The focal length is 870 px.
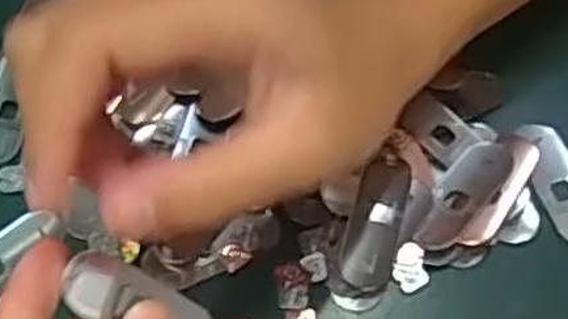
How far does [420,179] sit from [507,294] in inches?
1.96

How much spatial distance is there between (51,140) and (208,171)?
0.131 feet

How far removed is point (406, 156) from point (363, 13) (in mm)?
83

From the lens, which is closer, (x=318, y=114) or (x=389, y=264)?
(x=318, y=114)

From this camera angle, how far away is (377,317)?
0.30 m

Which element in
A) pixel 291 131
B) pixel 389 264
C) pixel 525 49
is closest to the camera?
pixel 291 131

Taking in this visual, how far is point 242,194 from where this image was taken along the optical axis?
0.22 metres

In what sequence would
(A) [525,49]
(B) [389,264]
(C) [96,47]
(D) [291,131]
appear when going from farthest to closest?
(A) [525,49] → (B) [389,264] → (D) [291,131] → (C) [96,47]

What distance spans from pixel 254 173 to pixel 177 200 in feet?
0.07

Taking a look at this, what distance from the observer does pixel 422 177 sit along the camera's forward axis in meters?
0.32

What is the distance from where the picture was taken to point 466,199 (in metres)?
0.31

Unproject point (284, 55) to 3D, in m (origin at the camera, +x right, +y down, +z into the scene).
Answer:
(0.000, -0.026, 0.219)

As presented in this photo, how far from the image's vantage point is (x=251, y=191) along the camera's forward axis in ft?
0.72

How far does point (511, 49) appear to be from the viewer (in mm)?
348

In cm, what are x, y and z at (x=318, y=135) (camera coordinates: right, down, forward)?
(0.9, -0.6, 22.7)

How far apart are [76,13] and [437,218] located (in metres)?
0.15

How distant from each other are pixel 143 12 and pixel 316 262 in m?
0.13

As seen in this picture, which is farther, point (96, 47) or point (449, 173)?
point (449, 173)

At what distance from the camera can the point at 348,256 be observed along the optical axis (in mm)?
302

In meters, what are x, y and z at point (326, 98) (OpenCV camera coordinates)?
(0.011, -0.016, 0.228)

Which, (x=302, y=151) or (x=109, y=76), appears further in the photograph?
(x=302, y=151)

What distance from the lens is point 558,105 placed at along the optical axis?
1.109 ft
